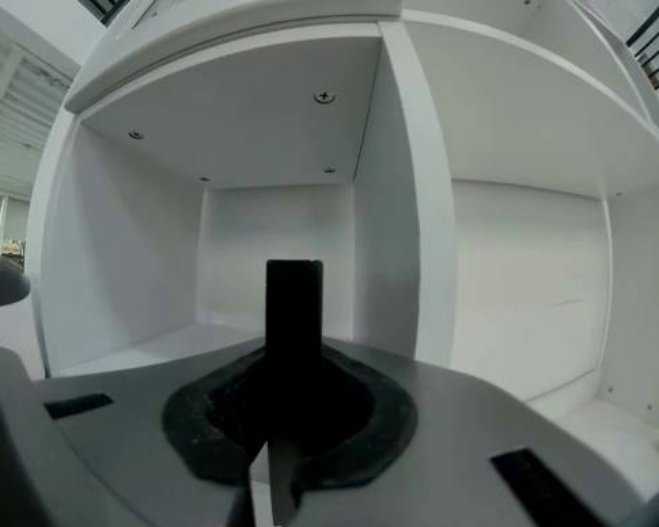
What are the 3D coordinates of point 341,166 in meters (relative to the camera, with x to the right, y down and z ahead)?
(0.018, -0.121, 0.240)

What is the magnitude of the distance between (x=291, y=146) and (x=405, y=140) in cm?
15.0

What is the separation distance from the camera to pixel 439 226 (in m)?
0.071

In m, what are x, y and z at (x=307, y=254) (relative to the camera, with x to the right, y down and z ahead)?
(-0.032, -0.013, 0.308)

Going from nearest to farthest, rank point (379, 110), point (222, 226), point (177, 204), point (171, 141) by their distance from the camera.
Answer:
1. point (379, 110)
2. point (171, 141)
3. point (177, 204)
4. point (222, 226)

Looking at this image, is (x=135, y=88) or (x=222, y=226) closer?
(x=135, y=88)

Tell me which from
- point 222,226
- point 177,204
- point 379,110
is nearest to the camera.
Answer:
point 379,110

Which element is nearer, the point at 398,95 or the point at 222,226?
the point at 398,95

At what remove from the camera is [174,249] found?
24.4 cm

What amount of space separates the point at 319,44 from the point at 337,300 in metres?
0.290

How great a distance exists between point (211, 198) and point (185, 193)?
0.054 meters

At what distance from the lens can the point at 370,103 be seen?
12.7cm

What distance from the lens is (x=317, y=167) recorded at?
24.3 cm

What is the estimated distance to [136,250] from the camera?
0.178 metres

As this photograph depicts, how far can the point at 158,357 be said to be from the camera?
0.168 metres

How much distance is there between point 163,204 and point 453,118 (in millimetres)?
354

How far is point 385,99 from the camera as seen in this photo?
0.091 m

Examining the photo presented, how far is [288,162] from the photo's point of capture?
224 mm

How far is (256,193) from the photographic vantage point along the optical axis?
307 millimetres

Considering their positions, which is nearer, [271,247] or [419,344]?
[419,344]

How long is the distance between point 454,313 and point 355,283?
8.61 inches

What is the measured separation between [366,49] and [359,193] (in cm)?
16.4

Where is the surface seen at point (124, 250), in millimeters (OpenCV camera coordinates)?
(-222, -7, 160)
